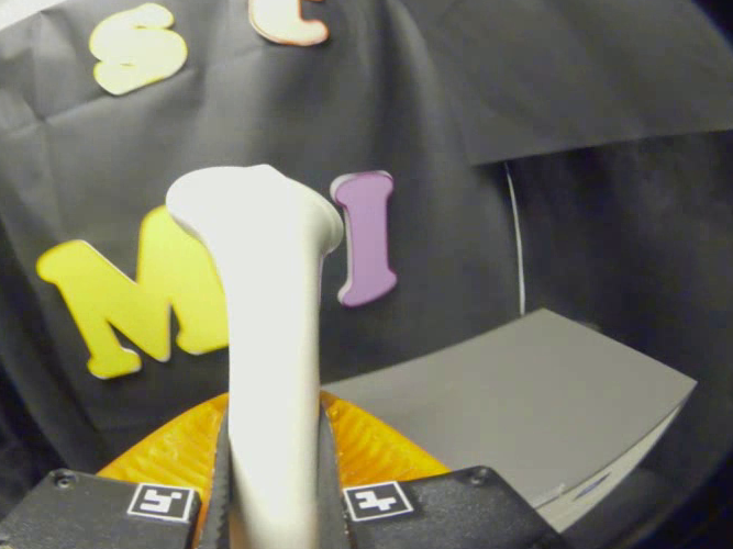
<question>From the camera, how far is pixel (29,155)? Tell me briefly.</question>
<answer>In camera coordinates, pixel (29,155) has a depth of 15.4 inches.</answer>
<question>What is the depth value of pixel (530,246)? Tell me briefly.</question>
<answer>The z-distance from the camera to pixel (530,246) is 28.9 inches.</answer>
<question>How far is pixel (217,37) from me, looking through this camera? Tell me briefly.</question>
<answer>The depth of pixel (217,37) is 20.3 inches.</answer>
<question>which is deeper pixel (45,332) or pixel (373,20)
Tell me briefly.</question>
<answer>Seen from the camera, of pixel (45,332) and pixel (373,20) the further one is pixel (373,20).</answer>
